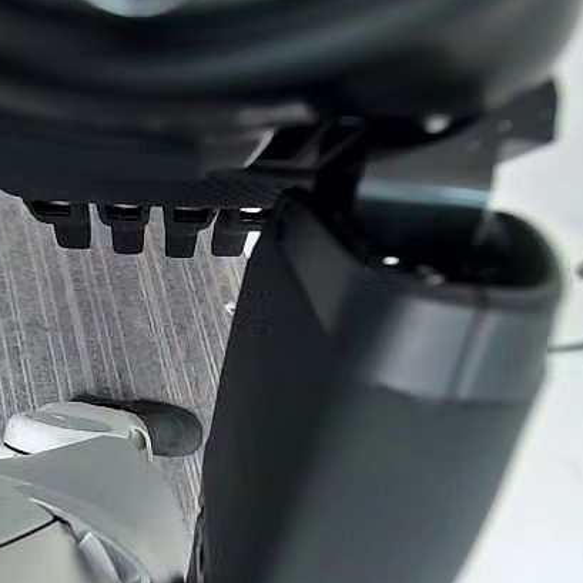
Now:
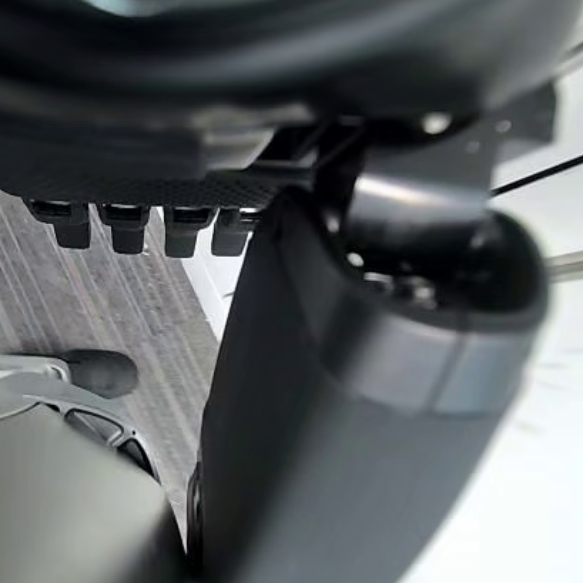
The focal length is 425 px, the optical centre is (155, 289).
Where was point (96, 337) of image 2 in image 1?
[167, 388]
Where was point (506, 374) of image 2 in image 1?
on the gripper
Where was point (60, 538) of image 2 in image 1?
out of view
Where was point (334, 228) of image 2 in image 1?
on the gripper
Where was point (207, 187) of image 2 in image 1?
on the gripper
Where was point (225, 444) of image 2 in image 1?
on the gripper
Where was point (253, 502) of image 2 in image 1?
on the gripper
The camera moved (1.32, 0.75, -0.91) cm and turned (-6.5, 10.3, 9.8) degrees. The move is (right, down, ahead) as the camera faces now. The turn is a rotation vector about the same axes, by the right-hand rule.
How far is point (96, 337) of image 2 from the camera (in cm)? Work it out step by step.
In image 1: (167, 388)
Lens distortion: small
Without the rotation = (167, 388) rotated by (6.5, -10.3, -9.8) degrees = (103, 342)
Parallax in x = 103 - 96 = 7 px, too small to triangulate
Depth by eye ≈ 62.6 cm
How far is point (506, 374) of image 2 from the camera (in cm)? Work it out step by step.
In image 1: it moves with the camera, so can't triangulate
Depth by eye ≈ 4.1 cm
